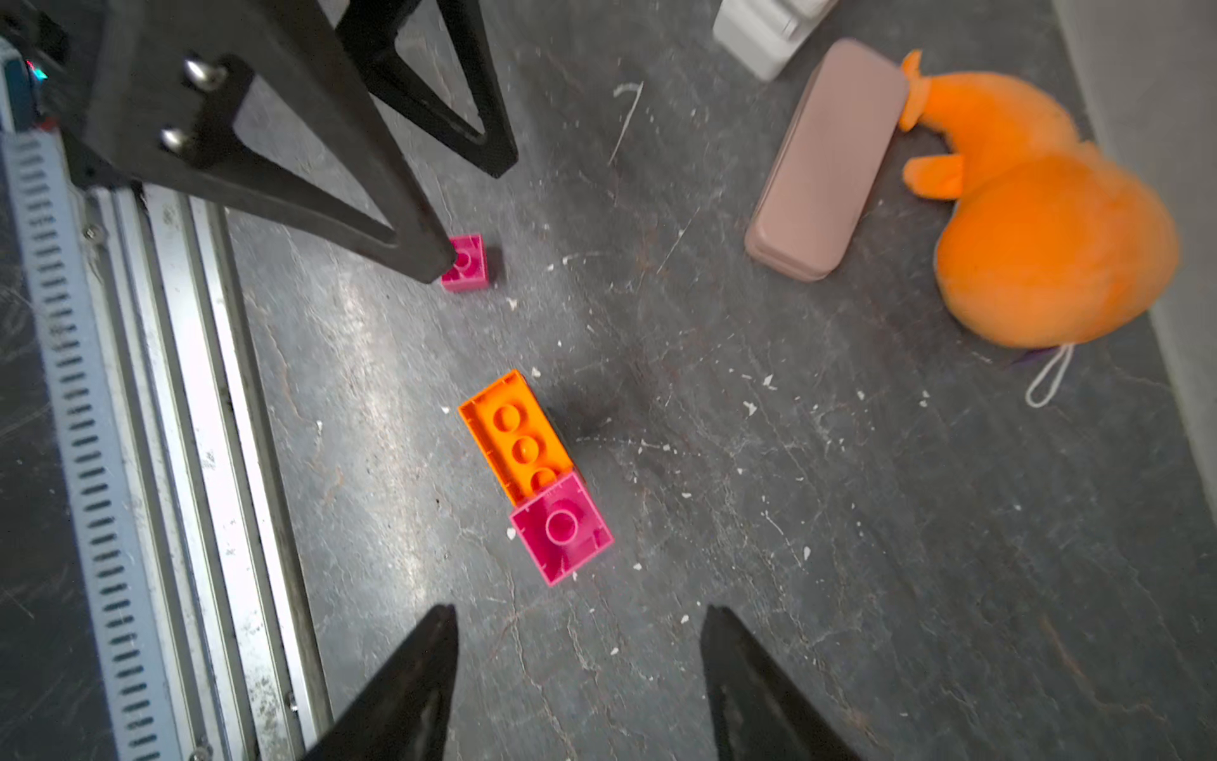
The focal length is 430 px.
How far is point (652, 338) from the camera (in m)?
0.326
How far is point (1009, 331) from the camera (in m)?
0.283
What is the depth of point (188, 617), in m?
0.295
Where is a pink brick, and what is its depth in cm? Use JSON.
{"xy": [560, 524], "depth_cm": 17.6}
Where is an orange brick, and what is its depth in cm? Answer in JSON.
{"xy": [504, 418], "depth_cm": 19.5}
